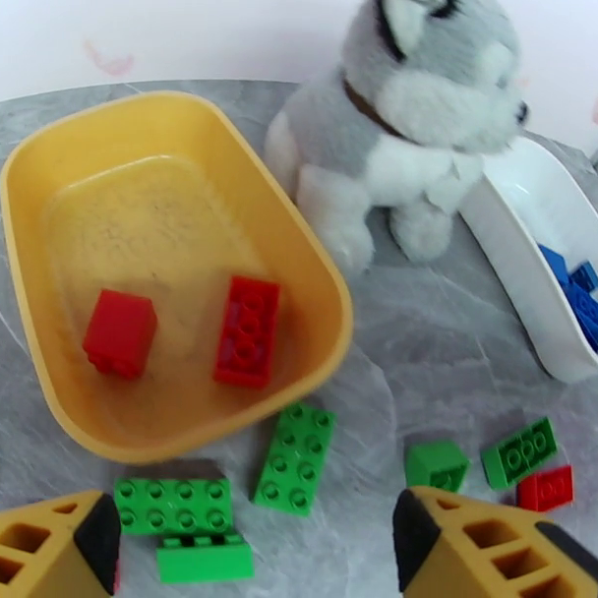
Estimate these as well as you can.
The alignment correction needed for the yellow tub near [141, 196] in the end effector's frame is 3.6 inches left and 0.9 inches up.
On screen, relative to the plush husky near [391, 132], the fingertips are lower.
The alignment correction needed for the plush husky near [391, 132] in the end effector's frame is 2.9 inches right and 3.0 inches up.
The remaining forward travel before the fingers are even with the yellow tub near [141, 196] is 9.9 inches.
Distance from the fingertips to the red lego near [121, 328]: 6.2 inches.
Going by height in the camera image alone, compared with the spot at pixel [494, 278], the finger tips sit lower.
